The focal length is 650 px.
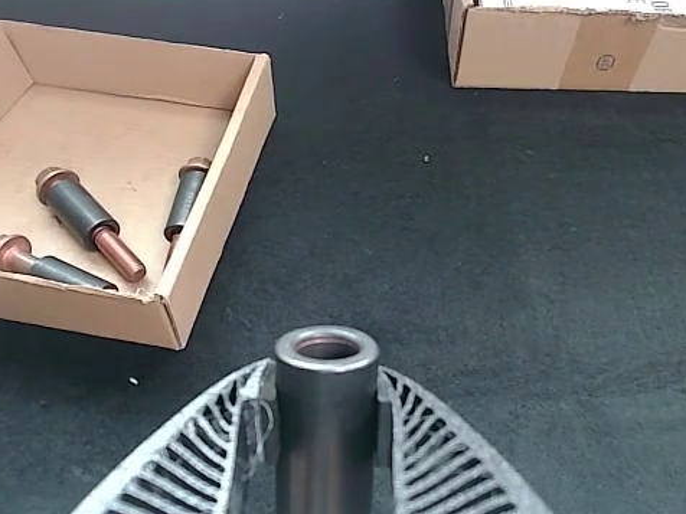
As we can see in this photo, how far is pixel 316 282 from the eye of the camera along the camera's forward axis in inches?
12.05

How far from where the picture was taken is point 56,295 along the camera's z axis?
255 millimetres

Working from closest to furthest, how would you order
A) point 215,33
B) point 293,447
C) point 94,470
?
point 293,447 → point 94,470 → point 215,33

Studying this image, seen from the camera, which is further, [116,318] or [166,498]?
[116,318]

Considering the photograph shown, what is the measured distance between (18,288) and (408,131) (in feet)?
0.70

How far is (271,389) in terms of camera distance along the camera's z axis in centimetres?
12.2

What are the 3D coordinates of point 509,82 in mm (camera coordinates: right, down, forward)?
(95, -99, 378)

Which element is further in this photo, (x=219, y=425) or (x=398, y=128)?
(x=398, y=128)

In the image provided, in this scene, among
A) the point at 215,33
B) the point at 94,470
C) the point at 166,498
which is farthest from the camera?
the point at 215,33

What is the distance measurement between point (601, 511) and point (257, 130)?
0.23 meters

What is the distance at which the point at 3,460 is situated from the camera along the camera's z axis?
0.841 feet

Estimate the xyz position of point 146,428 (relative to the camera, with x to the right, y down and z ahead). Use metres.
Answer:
(-0.080, 0.070, 0.263)

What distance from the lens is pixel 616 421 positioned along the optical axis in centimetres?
26.3

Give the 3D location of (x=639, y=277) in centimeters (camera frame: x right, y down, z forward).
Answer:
(13.8, 0.9, 30.6)

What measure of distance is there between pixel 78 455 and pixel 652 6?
36.4 centimetres

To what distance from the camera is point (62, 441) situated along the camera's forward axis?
0.26 meters

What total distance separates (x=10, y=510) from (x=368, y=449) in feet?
0.61

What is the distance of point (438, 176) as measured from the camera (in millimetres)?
348

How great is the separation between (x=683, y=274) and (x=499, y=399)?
0.372 ft

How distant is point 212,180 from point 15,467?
13.9 cm

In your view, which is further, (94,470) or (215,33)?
(215,33)

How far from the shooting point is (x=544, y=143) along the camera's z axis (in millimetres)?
362

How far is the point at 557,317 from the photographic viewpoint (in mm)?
293
